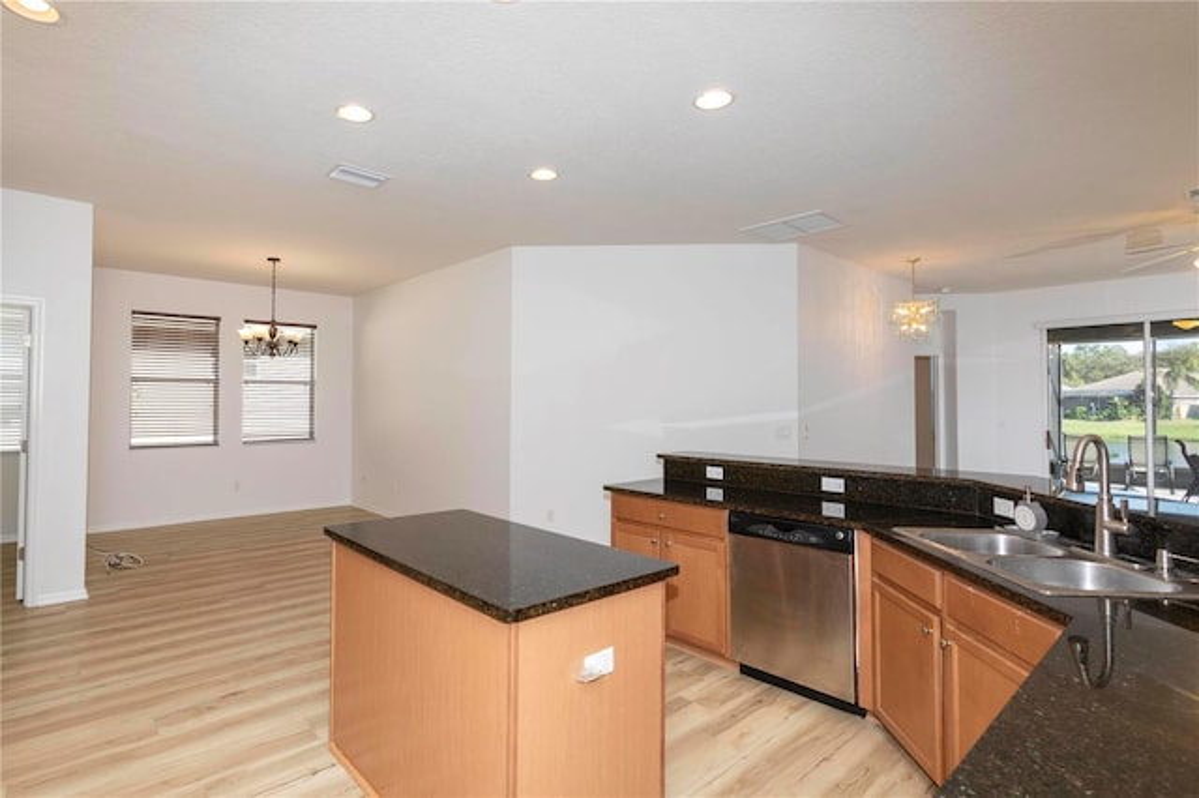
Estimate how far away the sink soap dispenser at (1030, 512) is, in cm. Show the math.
Edges: (1027, 486), (1027, 532)
Actual span: about 17.5 cm
Span in pixels = 532 - 486 = 46 px
Focal length: about 630 px
Depth = focal length * actual span / span in pixels = 630 * 17.5 / 46 = 239.7 cm
